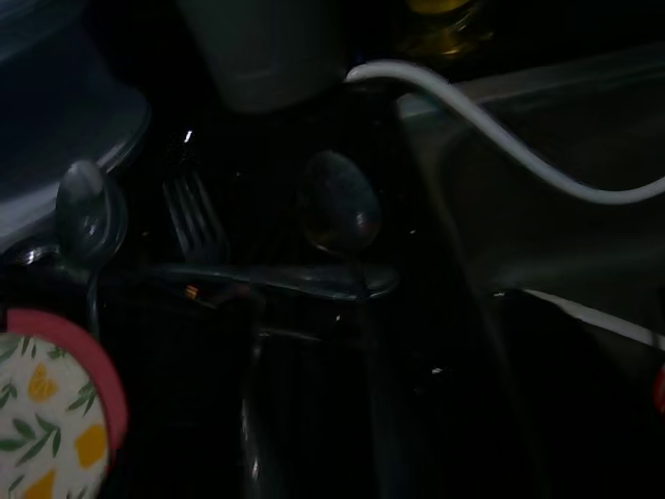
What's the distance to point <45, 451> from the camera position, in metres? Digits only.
0.148
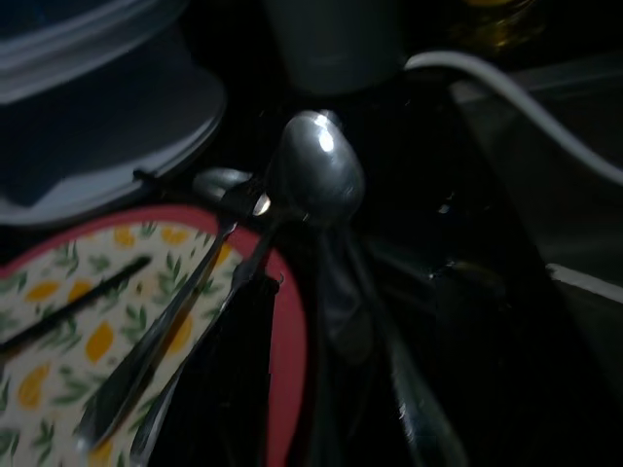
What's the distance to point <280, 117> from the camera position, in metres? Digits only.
0.309
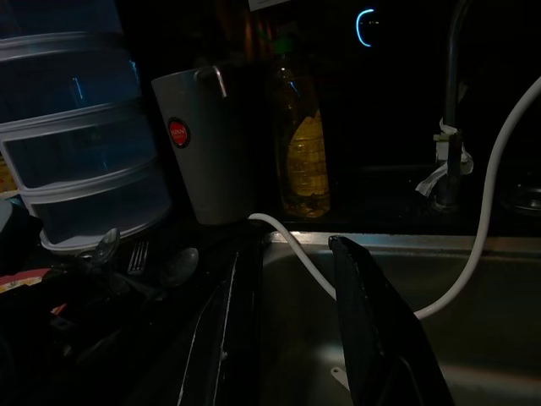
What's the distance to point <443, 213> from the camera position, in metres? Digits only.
0.446
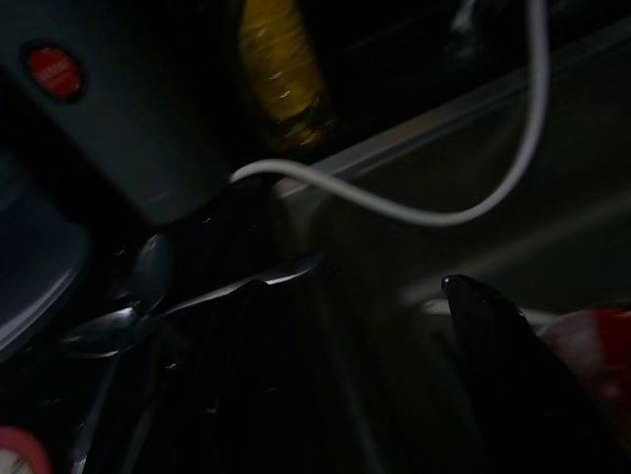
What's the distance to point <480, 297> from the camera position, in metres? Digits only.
0.088
